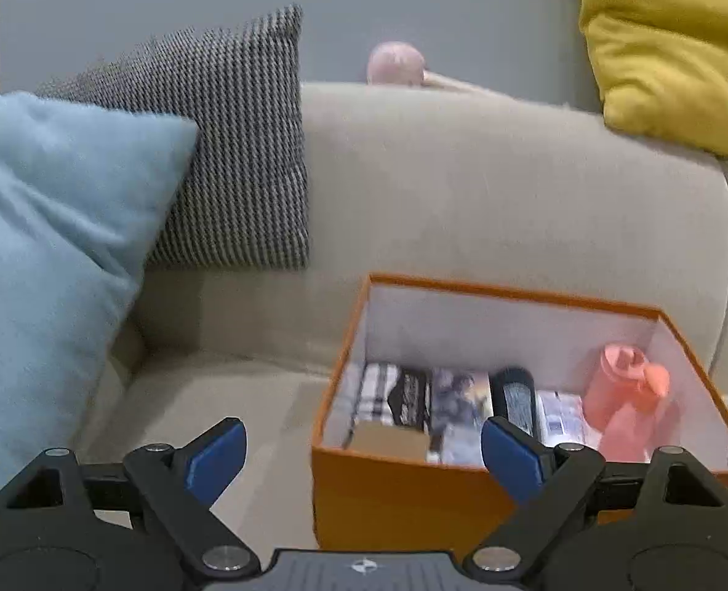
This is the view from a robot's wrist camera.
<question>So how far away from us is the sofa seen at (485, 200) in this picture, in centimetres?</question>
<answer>roughly 45.4 centimetres</answer>
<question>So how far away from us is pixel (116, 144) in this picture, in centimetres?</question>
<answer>roughly 33.0 centimetres</answer>
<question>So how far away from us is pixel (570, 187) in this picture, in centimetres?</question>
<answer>roughly 44.7 centimetres</answer>
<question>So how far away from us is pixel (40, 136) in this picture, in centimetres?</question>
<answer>roughly 30.9 centimetres</answer>
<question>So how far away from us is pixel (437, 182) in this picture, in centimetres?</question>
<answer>roughly 45.6 centimetres</answer>
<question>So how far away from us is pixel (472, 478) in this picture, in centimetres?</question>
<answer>roughly 22.5 centimetres</answer>
